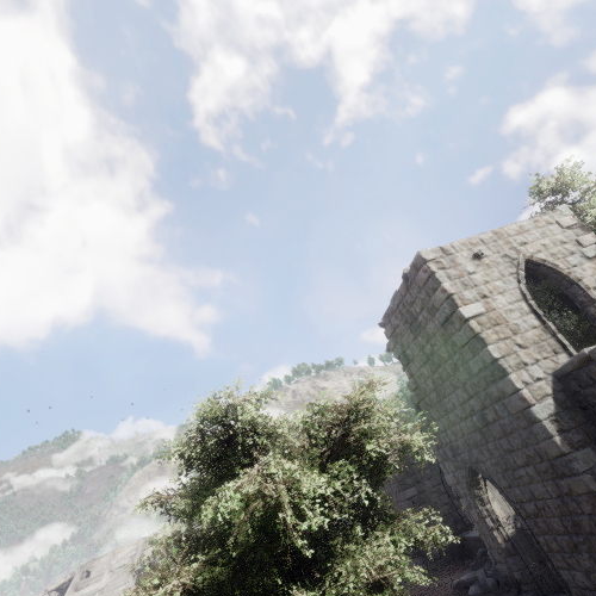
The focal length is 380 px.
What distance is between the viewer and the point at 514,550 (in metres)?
11.7

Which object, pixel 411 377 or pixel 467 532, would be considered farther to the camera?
pixel 467 532

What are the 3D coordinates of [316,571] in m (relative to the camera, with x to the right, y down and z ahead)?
(0.29, 4.49, 6.04)

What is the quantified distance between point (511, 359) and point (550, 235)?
16.7ft

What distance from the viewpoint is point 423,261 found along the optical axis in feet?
37.5

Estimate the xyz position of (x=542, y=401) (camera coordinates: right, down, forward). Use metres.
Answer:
(5.90, 2.52, 9.30)

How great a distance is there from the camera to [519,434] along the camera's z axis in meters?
9.82

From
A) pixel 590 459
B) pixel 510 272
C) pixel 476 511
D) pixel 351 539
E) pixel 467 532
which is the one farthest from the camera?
pixel 467 532

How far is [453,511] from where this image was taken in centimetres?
1745

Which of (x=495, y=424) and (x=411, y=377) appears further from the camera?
(x=411, y=377)

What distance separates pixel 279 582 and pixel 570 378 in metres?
8.11

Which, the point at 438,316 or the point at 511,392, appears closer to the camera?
the point at 511,392

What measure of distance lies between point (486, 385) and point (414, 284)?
3633 mm

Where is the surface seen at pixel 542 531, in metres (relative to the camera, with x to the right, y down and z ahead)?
(6.44, 6.18, 9.99)

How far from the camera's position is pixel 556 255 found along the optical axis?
12.0 metres

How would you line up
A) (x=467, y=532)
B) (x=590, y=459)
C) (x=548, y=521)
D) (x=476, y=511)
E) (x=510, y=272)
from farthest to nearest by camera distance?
(x=467, y=532) > (x=476, y=511) > (x=510, y=272) > (x=548, y=521) > (x=590, y=459)

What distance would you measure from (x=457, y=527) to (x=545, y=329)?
38.4 feet

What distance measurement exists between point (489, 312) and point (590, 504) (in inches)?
191

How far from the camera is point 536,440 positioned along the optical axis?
932cm

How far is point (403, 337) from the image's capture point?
1372cm

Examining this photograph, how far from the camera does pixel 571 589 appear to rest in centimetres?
963

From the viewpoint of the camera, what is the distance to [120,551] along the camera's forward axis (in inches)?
1068

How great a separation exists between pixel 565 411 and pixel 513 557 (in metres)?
5.81
